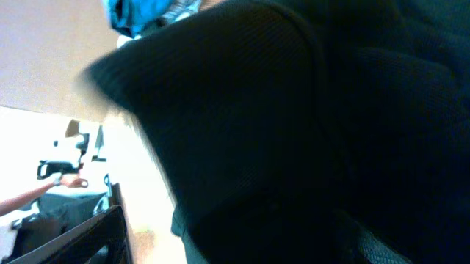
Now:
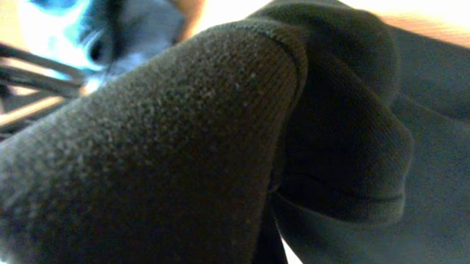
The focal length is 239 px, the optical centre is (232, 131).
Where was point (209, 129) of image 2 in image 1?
moved
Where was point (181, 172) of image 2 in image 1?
moved
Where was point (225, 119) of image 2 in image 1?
moved
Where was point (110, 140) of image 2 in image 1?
moved
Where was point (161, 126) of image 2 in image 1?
moved
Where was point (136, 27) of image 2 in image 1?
out of view
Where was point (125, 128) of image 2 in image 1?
moved
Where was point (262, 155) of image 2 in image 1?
moved
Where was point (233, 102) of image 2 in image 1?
moved
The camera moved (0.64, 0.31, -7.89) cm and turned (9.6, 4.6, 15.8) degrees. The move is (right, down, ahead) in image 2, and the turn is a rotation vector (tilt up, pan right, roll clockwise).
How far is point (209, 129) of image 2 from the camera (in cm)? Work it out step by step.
In image 1: it moved, so can't triangulate
Estimated depth ≈ 5.6 cm
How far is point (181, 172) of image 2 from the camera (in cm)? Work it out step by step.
In image 1: it moved, so can't triangulate
Estimated depth ≈ 4.9 cm
